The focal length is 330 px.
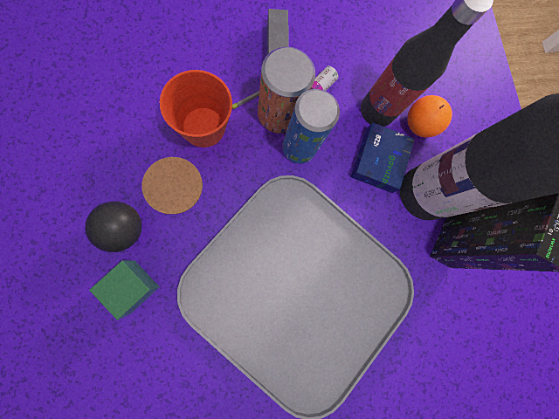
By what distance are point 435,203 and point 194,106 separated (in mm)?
370

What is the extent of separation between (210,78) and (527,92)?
184.8 centimetres

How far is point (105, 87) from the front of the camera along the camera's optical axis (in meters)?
0.490

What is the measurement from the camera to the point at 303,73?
15.52 inches

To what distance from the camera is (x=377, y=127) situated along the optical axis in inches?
19.54

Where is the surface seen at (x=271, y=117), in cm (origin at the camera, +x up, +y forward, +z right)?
(12.9, 45.7, -1.2)

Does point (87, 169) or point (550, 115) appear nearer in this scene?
point (550, 115)

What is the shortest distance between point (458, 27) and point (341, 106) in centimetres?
21.6

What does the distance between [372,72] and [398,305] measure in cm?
37.6

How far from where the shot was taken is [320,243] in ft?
1.592

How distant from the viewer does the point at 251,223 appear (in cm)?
47.9

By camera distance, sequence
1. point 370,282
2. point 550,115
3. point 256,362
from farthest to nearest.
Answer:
point 370,282 → point 256,362 → point 550,115

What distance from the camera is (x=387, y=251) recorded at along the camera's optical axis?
0.485 meters

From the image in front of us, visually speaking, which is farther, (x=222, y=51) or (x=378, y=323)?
(x=222, y=51)

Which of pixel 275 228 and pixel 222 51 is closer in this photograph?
pixel 275 228

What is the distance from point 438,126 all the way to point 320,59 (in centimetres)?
21.5

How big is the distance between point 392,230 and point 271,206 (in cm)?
19.1

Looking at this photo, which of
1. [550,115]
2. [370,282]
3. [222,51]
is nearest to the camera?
[550,115]

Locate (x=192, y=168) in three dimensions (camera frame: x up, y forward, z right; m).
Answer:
(0.060, 0.481, -0.128)

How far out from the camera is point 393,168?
48.9 centimetres

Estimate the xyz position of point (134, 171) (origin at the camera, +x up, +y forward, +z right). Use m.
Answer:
(0.055, 0.475, -0.211)

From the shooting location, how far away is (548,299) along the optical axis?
1.683ft

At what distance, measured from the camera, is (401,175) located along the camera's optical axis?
48.8 cm
